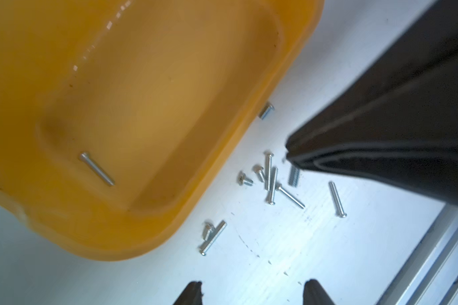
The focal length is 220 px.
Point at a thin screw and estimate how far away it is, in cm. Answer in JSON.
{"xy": [342, 214], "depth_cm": 21.6}
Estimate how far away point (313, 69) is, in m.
0.221
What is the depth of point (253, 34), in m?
0.214
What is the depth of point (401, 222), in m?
0.228
